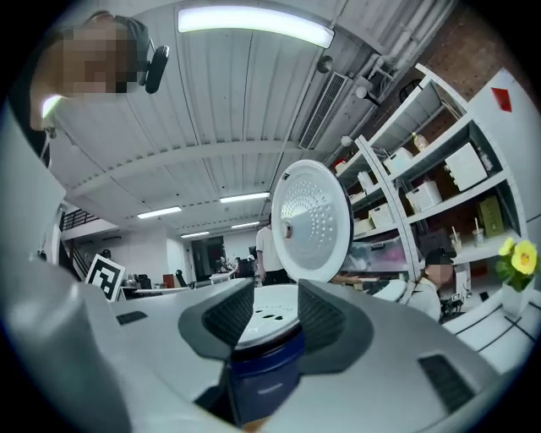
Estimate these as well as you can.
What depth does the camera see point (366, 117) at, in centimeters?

129.5 centimeters

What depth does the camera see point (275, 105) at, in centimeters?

140.3 centimeters

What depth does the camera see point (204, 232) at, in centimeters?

466.0 centimeters

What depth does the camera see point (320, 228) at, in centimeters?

23.2 centimeters

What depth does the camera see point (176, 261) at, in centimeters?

419.1 centimeters

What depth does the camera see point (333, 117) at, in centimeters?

140.3 centimeters

